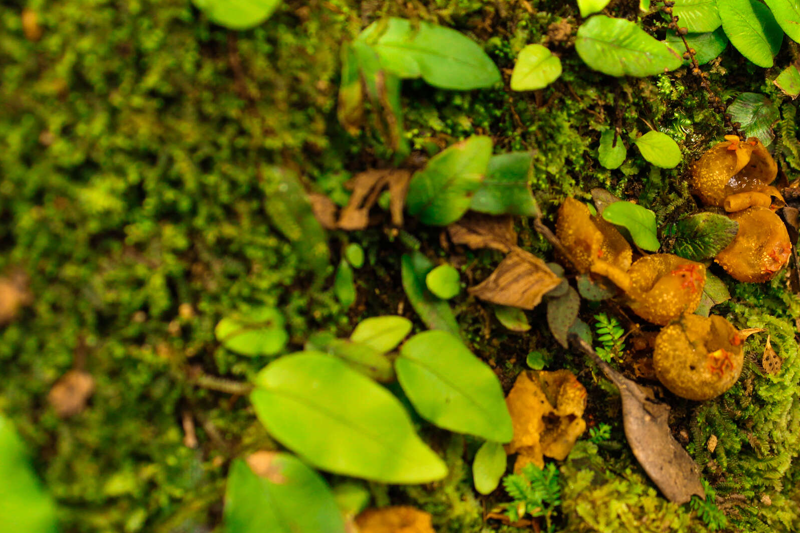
Prompt: Please report the distance between the lens and the withered leaf at pixel column 653, row 436. (in millimetres)
Response: Approx. 163 millimeters

Prompt: i need the depth for pixel column 7, row 414
(in millimetres)
Response: Approx. 109 millimeters

Prompt: is pixel column 128, row 339 more distant from the lens than the cluster of mushrooms
Answer yes or no.
Response: No

Prompt: closer one? pixel column 114, row 44 / pixel column 550, row 114
Response: Pixel column 114, row 44

Prompt: Distance of the gelatinous mushroom cap at pixel column 698, row 356 from the lens in millimetres?
Response: Approx. 156 millimeters

